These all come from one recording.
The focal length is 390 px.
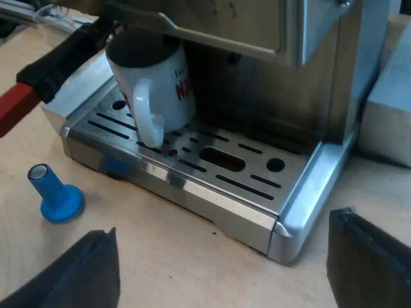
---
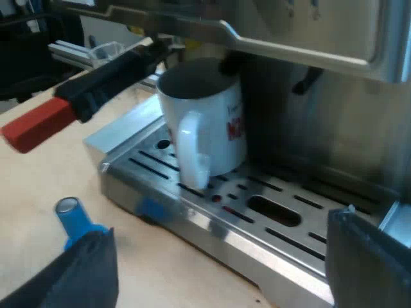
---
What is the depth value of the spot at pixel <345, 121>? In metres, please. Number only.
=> 0.342
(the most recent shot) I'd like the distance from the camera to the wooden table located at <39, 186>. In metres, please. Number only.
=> 0.528
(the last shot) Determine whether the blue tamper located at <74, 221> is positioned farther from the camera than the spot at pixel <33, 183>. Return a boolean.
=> false
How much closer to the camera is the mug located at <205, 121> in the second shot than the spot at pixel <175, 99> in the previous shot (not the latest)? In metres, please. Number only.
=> 0.066
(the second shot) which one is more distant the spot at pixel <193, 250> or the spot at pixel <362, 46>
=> spot at pixel <193, 250>
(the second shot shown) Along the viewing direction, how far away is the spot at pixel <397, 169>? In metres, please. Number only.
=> 0.338
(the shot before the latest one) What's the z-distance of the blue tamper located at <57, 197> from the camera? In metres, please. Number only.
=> 0.450
